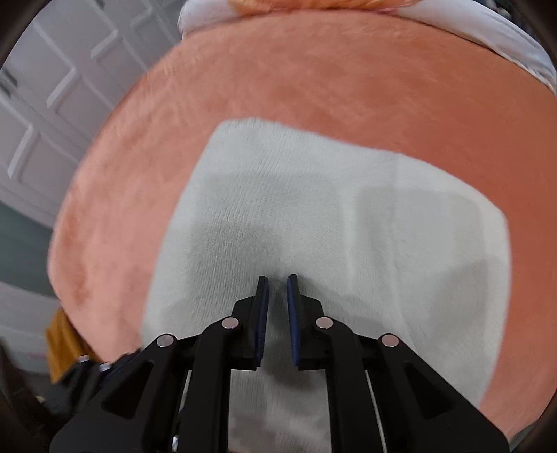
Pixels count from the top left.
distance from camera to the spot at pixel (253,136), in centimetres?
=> 23.7 centimetres
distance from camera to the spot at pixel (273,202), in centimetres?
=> 19.5 centimetres
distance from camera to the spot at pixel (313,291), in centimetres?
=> 16.1 centimetres
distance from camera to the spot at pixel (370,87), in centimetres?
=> 23.4 centimetres
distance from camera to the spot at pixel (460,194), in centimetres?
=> 15.8 centimetres
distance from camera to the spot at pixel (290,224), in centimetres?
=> 18.5 centimetres
